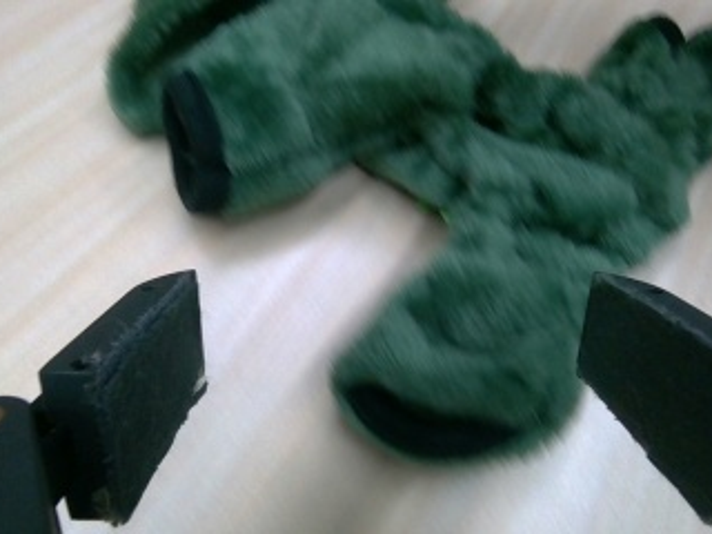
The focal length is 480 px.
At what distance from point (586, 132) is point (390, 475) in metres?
0.139

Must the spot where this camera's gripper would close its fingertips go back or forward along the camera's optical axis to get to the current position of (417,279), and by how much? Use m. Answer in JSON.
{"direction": "forward", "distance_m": 0.030}

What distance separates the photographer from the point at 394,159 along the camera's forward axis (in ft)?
0.620

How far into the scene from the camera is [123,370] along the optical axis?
0.060 m

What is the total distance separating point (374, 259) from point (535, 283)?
5.8 centimetres

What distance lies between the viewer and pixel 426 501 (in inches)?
5.55

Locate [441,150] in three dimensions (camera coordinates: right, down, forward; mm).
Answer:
(32, -44, 181)

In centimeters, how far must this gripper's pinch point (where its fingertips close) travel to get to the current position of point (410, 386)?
3.2

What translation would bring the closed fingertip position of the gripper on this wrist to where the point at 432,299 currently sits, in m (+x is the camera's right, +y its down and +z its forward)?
(0.014, 0.002, 0.027)

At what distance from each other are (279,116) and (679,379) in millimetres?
140

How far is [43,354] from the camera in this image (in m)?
0.156

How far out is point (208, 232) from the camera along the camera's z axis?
18.0 cm

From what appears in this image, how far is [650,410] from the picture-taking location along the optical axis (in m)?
0.070

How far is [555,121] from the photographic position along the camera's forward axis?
182mm

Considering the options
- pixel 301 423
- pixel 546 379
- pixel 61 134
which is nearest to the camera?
pixel 546 379

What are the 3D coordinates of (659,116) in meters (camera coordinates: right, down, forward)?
(0.121, -0.060, 0.193)

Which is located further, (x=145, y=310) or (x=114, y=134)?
(x=114, y=134)

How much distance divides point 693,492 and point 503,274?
3.31 inches

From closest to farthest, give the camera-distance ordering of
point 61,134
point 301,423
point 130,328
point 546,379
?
point 130,328 → point 546,379 → point 301,423 → point 61,134

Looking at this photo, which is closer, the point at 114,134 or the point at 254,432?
the point at 254,432

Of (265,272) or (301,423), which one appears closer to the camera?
(301,423)

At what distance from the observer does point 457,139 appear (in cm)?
18.0

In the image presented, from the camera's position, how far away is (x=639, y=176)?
0.581 feet

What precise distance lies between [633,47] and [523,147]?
0.305 ft

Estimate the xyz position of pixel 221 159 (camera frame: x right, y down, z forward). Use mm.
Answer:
(-44, -35, 157)

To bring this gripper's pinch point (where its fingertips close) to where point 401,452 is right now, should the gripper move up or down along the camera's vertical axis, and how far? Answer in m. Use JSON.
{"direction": "down", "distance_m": 0.044}

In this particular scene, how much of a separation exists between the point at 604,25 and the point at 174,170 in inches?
9.08
